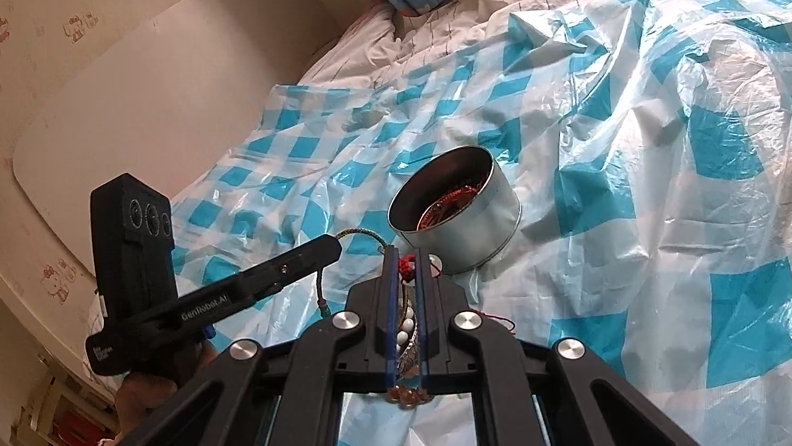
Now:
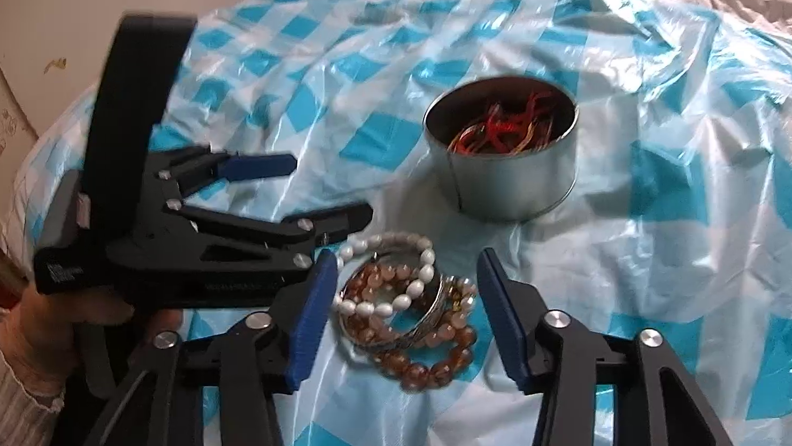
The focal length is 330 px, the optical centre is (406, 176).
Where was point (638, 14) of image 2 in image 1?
[572, 30]
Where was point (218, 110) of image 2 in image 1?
[254, 236]
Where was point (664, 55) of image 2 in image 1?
[597, 62]
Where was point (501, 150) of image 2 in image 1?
[452, 216]
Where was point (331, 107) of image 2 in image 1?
[336, 215]
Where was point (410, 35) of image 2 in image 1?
[392, 129]
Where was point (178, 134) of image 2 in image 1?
[225, 262]
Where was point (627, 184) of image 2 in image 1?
[553, 209]
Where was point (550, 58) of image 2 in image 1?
[496, 114]
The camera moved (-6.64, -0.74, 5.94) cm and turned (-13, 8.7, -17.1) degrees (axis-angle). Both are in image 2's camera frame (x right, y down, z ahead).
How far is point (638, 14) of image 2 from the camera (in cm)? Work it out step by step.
Same point in image 1: (572, 30)
Lens distortion: too large to triangulate
Estimated depth ≈ 31.6 cm
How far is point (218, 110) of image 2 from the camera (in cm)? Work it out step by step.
Same point in image 1: (254, 236)
Lens distortion: too large to triangulate
Estimated depth ≈ 38.5 cm
